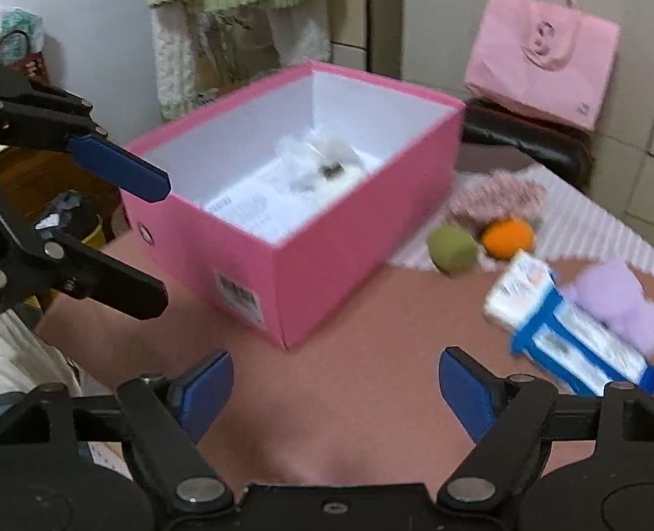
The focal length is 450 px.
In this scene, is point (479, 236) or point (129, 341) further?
point (479, 236)

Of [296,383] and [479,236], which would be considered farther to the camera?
[479,236]

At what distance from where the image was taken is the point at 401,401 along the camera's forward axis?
1.035 feet

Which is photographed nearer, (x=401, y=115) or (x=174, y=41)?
(x=401, y=115)

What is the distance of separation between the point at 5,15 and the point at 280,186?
4.168 ft

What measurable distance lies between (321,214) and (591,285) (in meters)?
0.246

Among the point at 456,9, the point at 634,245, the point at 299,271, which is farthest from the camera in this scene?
the point at 456,9

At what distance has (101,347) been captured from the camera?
348mm

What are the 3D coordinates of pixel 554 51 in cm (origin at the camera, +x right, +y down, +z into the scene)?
(48.6, -45.9, 82.4)

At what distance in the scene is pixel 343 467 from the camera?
27.8 cm

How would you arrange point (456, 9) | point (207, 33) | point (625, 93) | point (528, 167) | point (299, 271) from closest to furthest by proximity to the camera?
point (299, 271) < point (528, 167) < point (625, 93) < point (456, 9) < point (207, 33)

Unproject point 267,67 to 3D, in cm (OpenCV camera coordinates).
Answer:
(-21.2, -70.2, 151.8)

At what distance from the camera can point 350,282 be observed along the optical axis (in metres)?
0.378

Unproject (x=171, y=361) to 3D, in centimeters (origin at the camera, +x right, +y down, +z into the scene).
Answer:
(-12.1, 7.5, 33.9)

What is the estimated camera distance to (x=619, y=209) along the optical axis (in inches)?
41.06

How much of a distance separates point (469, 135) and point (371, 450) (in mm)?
843

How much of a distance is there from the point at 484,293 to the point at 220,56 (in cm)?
159.1

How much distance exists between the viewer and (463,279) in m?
0.405

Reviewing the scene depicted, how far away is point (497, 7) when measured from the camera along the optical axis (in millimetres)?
874

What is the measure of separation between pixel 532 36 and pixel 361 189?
0.806m

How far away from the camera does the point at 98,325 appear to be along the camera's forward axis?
366mm

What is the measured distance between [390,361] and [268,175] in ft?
0.932

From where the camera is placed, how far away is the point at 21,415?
0.236ft
